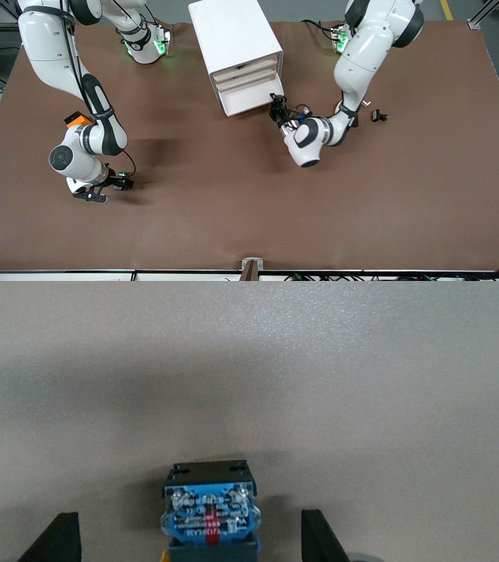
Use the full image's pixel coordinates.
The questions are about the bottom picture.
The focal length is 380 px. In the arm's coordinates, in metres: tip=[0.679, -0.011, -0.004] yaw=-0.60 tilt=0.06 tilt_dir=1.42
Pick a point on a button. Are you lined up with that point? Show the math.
Button: pixel (208, 520)
Spot straight below the gripper: (190, 517)
Offset right in the picture ≈ 0.009 m
Offset up in the picture ≈ 0.010 m
Picture right, in the arm's axes = (cos(yaw), sin(yaw)) = (cos(-0.60), sin(-0.60)) = (0.825, -0.565)
Picture up, in the arm's axes = (-sin(yaw), cos(yaw)) = (0.565, 0.825)
Move = offset right × picture right + offset up × picture up = 0.009 × (0.825, -0.565) + 0.010 × (0.565, 0.825) = (0.013, 0.003) m
Target = tip + move = (0.679, -0.011) + (0.013, 0.003) = (0.692, -0.008) m
Length of the move = √(0.013² + 0.003²) = 0.013 m
Lined up (within 0.02 m)? 0.013 < 0.02, so yes
